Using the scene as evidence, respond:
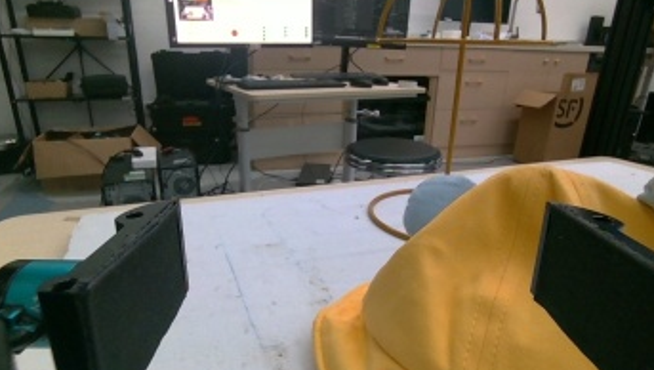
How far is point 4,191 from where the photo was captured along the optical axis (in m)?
2.24

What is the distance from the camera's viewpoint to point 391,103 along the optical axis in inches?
116.60

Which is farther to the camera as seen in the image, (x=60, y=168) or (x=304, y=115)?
(x=304, y=115)

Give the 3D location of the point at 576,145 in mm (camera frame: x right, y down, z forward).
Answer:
(1707, -266, 2865)

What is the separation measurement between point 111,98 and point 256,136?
4.354 ft

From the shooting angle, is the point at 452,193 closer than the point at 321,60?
Yes

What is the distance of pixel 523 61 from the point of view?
118.48 inches

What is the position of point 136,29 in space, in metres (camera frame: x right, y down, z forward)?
(-1.269, -1.032, 2.751)

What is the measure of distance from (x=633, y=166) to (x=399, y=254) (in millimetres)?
654

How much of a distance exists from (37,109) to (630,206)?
10.812 ft

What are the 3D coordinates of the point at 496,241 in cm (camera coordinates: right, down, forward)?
(8.4, 2.8, 20.7)

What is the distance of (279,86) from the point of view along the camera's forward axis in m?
1.62

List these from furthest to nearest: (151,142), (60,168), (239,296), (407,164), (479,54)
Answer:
(479,54), (151,142), (60,168), (407,164), (239,296)

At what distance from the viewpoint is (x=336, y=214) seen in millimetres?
449

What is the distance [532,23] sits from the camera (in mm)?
3490

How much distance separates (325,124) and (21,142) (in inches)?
77.30

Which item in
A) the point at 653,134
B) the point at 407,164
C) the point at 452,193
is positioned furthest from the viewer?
the point at 653,134

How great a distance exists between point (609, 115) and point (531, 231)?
144.2 centimetres

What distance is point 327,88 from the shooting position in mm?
1654

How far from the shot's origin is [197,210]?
44.5 cm

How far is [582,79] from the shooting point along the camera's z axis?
2.72 metres

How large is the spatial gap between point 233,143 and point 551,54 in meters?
2.36

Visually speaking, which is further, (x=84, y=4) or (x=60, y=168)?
(x=84, y=4)
